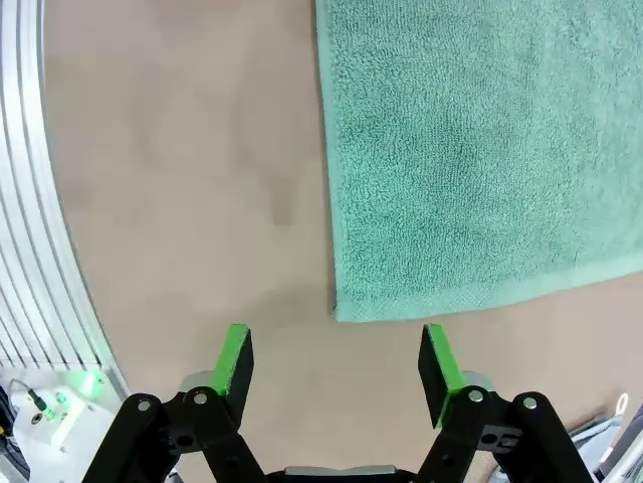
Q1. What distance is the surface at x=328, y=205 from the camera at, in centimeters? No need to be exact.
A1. 19 cm

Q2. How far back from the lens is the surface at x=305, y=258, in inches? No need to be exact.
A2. 8 in

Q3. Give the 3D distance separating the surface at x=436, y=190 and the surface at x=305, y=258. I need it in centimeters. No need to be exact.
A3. 8 cm

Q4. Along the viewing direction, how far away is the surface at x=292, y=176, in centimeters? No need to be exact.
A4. 18 cm

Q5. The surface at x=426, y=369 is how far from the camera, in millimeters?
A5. 129 mm

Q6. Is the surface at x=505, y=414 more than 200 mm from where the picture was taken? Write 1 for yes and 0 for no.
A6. 0

